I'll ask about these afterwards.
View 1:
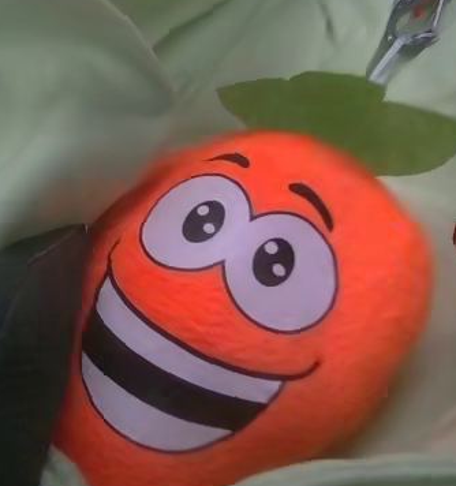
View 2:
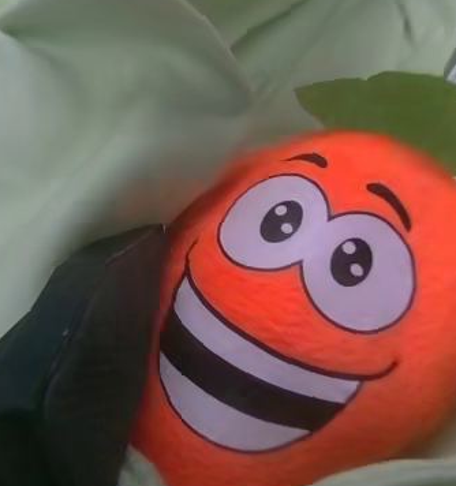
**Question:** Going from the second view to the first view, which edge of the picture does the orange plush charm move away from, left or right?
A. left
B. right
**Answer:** B

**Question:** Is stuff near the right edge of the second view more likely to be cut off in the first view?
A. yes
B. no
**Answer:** B

